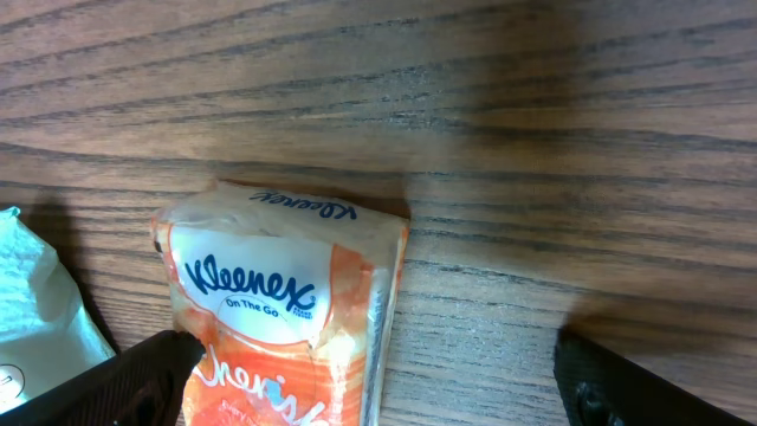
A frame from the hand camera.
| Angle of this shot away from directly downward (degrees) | 28° |
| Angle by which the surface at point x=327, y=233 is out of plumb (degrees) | 13° |
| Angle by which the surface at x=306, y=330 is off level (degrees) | 6° |
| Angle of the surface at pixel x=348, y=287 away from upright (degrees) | 60° |
